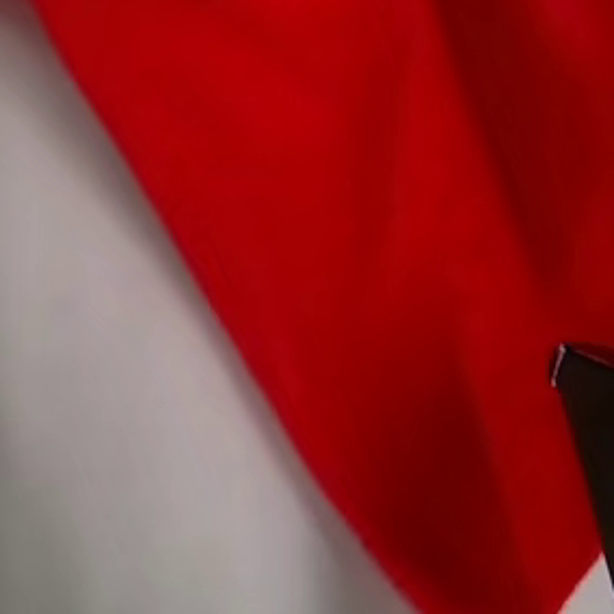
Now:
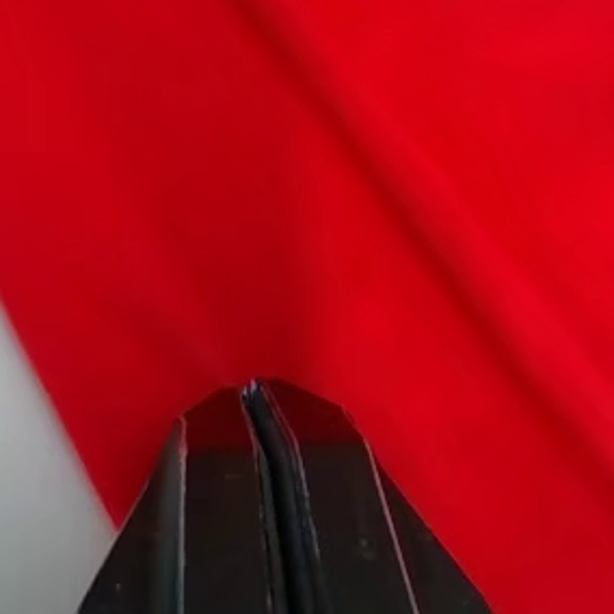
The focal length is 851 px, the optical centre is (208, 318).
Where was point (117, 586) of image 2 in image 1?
on the gripper
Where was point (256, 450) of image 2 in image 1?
on the gripper
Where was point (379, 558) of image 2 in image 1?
on the gripper
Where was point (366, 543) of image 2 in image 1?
on the gripper
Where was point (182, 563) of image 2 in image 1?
on the gripper
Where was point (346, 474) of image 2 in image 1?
on the gripper
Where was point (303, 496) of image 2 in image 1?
on the gripper
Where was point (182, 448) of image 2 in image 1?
on the gripper
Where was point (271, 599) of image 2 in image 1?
on the gripper
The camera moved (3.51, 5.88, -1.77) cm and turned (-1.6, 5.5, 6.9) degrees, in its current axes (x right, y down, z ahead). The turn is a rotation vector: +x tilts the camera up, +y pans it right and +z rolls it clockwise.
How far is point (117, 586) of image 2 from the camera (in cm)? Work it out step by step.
In image 1: it moves with the camera, so can't triangulate
Depth ≈ 6.3 cm
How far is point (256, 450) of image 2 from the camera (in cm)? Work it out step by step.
In image 1: it moves with the camera, so can't triangulate
Depth ≈ 7.6 cm
